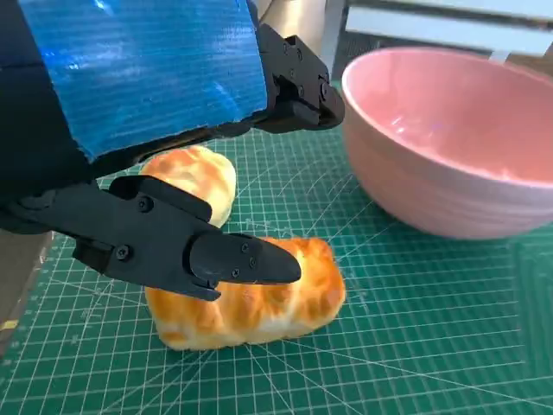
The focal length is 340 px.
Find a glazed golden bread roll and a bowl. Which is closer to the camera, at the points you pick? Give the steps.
Glazed golden bread roll: pixel (252, 315), depth ≈ 16.9 cm
Bowl: pixel (448, 129), depth ≈ 32.3 cm
Compare the depths: 16.9 < 32.3
Answer: glazed golden bread roll
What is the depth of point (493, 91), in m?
0.301
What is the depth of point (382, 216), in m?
0.287
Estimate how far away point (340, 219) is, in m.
0.280
